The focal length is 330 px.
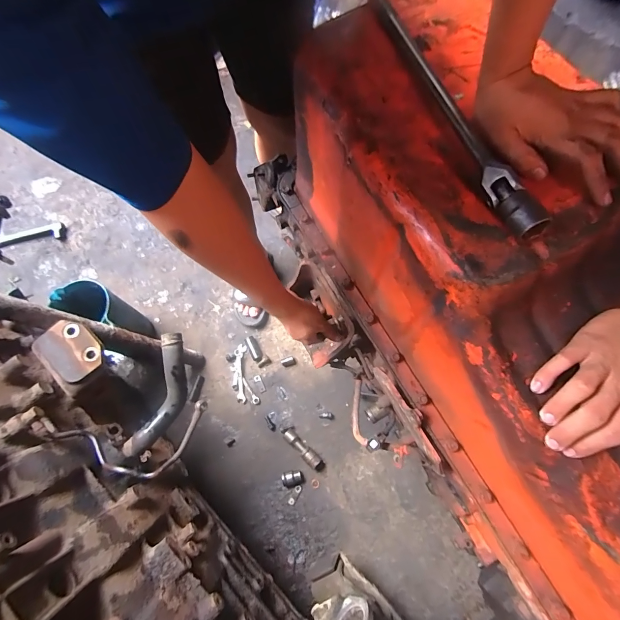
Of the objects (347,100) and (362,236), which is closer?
(347,100)

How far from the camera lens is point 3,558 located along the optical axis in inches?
16.52

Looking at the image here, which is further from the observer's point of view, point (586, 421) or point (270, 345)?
point (270, 345)

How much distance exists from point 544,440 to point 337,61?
474mm

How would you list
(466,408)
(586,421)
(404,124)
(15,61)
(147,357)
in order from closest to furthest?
(15,61)
(586,421)
(404,124)
(466,408)
(147,357)

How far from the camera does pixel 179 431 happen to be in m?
1.030

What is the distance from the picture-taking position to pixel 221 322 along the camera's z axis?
1133mm

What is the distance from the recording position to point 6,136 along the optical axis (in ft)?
4.892

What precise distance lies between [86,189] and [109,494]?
1.267m

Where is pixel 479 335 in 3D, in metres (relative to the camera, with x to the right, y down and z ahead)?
(0.173, 0.025, 0.330)

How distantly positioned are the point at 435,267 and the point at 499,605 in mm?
886

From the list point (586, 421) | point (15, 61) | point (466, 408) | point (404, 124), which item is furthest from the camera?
point (466, 408)

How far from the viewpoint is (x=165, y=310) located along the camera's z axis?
1167 mm

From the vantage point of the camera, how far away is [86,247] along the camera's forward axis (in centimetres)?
128.0

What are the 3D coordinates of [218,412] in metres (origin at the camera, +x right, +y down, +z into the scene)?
(-0.289, 0.324, 1.042)

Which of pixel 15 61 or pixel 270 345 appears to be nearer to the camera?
pixel 15 61

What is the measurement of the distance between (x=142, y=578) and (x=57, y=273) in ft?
3.760

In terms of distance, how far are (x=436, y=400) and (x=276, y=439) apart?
0.657 metres

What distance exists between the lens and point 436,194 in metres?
0.325

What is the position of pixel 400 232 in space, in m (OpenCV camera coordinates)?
(0.096, -0.082, 0.342)

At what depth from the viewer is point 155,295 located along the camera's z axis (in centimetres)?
119.2

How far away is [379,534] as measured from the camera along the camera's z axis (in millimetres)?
911

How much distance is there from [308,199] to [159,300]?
0.824 meters
